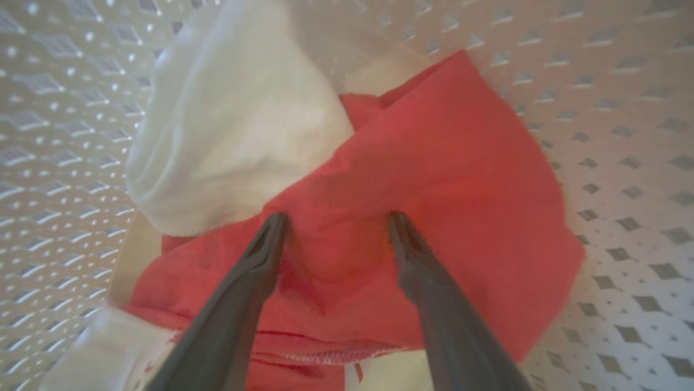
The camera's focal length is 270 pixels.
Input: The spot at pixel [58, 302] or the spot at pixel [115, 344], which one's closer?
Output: the spot at pixel [58, 302]
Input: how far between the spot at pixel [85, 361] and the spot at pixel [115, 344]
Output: 1.6 centimetres
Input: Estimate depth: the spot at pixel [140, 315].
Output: 13.9 centimetres
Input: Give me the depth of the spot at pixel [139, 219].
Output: 13.5 centimetres
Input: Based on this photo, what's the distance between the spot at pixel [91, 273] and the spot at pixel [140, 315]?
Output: 3.3 centimetres
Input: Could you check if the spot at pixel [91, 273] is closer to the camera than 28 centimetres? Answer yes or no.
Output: yes
